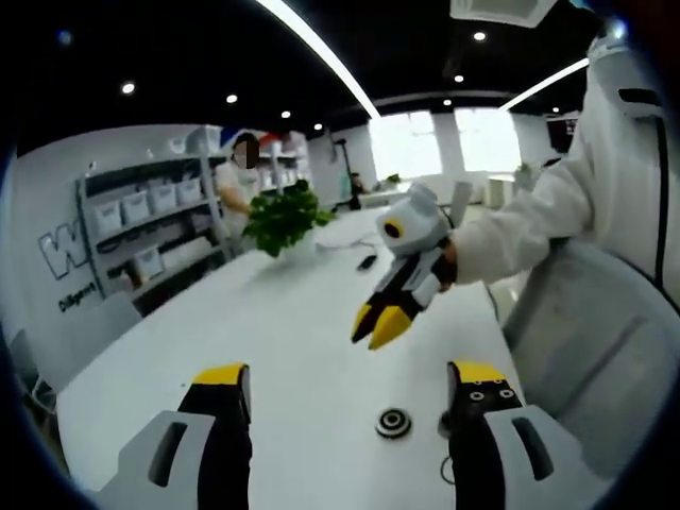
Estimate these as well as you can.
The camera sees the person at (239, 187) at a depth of 1392 millimetres.
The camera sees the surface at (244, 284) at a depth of 809 millimetres.
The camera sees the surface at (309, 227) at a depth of 833 millimetres.
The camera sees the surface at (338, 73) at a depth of 2185 millimetres.
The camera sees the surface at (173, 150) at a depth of 1612 millimetres.
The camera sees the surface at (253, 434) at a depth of 230 millimetres.
